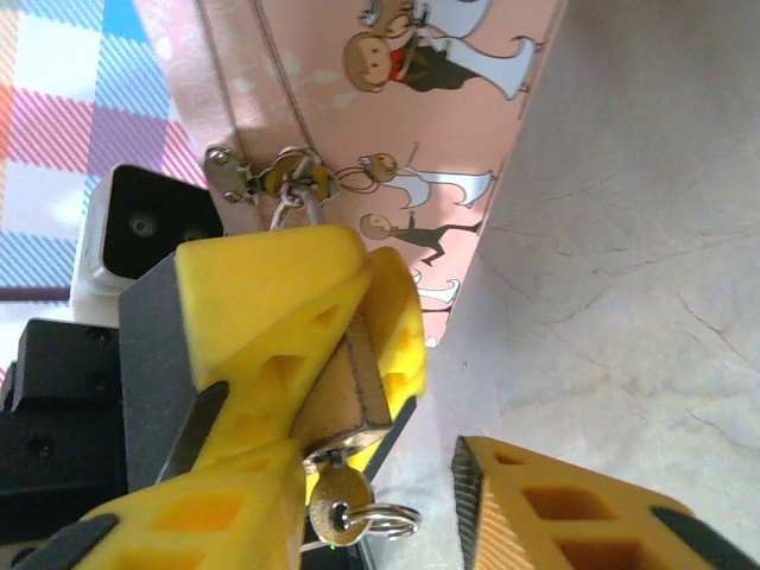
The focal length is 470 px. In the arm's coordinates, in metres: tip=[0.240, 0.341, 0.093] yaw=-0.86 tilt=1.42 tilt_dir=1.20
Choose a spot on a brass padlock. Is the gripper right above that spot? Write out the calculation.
Brass padlock: at (350, 374)
Spot straight below the gripper: (381, 462)
Offset right in the image ≈ 0.010 m, after correcting for the viewing angle (in raw pixels, the point is left of the landing spot)
Offset up in the image ≈ 0.014 m
Image right, in the arm's axes = (cos(yaw), sin(yaw)) = (cos(-0.86), sin(-0.86)) = (0.652, -0.758)
Image up, in the arm's axes = (-sin(yaw), cos(yaw)) = (0.758, 0.652)
Move = offset right × image right + offset up × image up = 0.010 × (0.652, -0.758) + 0.014 × (0.758, 0.652) = (0.017, 0.002) m
New position = tip + move = (0.240, 0.341) + (0.017, 0.002) = (0.257, 0.343) m
Length of the move = √(0.017² + 0.002²) = 0.017 m
Lined up (within 0.02 m)? 0.017 < 0.02, so yes
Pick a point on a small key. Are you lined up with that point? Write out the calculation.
Small key: at (339, 508)
Spot straight below the gripper: (381, 462)
Offset right in the image ≈ -0.004 m
Offset up in the image ≈ -0.007 m
Image right, in the arm's axes = (cos(yaw), sin(yaw)) = (cos(-0.86), sin(-0.86)) = (0.652, -0.758)
Image up, in the arm's axes = (-sin(yaw), cos(yaw)) = (0.758, 0.652)
Move = offset right × image right + offset up × image up = -0.004 × (0.652, -0.758) + (-0.007) × (0.758, 0.652) = (-0.008, -0.002) m
New position = tip + move = (0.240, 0.341) + (-0.008, -0.002) = (0.232, 0.339) m
Length of the move = √((-0.008)² + (-0.002)²) = 0.008 m
Lined up (within 0.02 m)? 0.008 < 0.02, so yes
